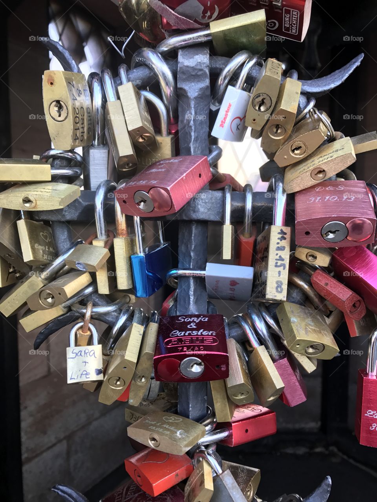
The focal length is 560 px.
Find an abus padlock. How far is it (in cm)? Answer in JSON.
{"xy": [164, 186], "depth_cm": 28.4}
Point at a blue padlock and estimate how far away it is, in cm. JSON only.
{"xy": [150, 262], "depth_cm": 32.9}
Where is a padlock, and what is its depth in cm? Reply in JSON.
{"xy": [273, 251], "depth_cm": 30.2}
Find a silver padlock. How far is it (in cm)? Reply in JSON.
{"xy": [233, 109], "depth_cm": 31.9}
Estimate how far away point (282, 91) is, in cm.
30.3
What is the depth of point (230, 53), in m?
0.331
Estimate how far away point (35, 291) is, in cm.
32.5
